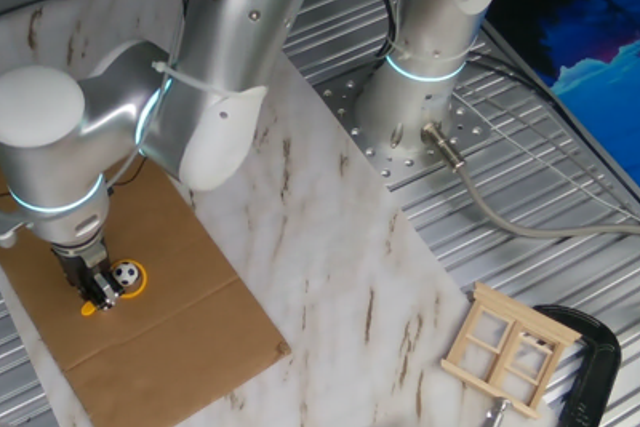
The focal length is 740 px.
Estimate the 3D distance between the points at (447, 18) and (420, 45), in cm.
6.1
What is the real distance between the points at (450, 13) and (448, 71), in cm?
11.8
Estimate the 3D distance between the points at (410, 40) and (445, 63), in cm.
6.3
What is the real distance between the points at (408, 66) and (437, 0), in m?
0.124
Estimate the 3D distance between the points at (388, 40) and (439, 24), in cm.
10.9
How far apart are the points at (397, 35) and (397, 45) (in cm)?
1.5
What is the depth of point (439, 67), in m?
1.054
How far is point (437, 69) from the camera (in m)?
1.056
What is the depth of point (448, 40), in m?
1.006
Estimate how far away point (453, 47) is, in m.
1.020
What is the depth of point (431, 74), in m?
1.065
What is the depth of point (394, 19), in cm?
104.4
